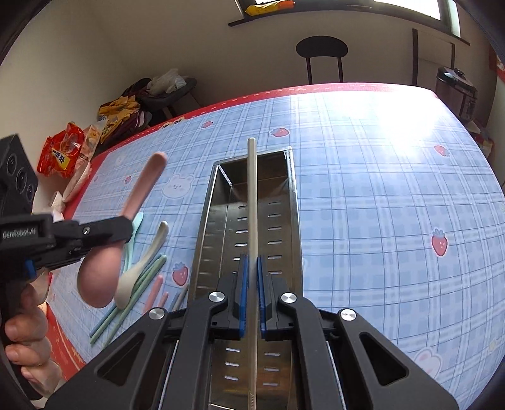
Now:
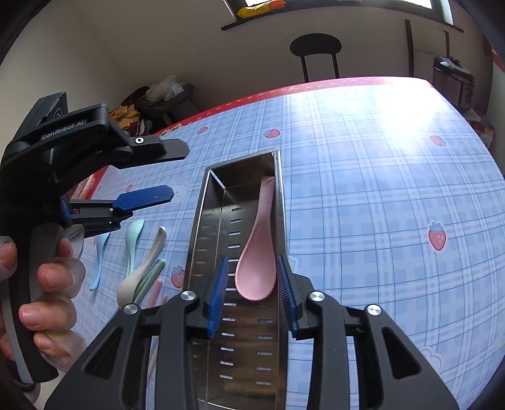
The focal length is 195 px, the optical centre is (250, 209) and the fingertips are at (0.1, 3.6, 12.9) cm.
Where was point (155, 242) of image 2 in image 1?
[155, 236]
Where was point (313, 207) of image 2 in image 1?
[322, 209]
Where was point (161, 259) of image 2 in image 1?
[162, 255]
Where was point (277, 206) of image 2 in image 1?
[292, 205]
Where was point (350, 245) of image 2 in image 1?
[358, 247]
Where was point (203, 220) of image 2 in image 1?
[210, 216]
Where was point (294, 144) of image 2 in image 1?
[302, 144]
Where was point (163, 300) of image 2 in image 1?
[164, 297]
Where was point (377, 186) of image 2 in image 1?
[384, 191]
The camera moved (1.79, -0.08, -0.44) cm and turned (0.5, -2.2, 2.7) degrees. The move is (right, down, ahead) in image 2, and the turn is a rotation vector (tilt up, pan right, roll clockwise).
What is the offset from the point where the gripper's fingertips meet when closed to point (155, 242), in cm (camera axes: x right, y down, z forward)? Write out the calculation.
Match in image 1: (155, 236)
Lens distortion: too large to triangulate
Depth by eye ~ 25.6 cm
Right of the camera ~ -13.9 cm
Down from the camera ~ 4.7 cm
From the fingertips = (right, down, depth) - fingertips = (-13.9, 4.7, 25.6) - (0.1, 3.6, 12.9) = (-14.0, 1.1, 12.7) cm
Would the fingertips close on that exact spot? no
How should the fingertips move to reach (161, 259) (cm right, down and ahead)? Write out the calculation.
Match in image 1: (162, 255)
Lens distortion: too large to triangulate
Depth by eye ~ 23.9 cm
Right of the camera ~ -12.2 cm
Down from the camera ~ 6.7 cm
From the fingertips = (right, down, depth) - fingertips = (-12.2, 6.7, 23.9) - (0.1, 3.6, 12.9) = (-12.3, 3.1, 11.0) cm
Would the fingertips close on that exact spot? no
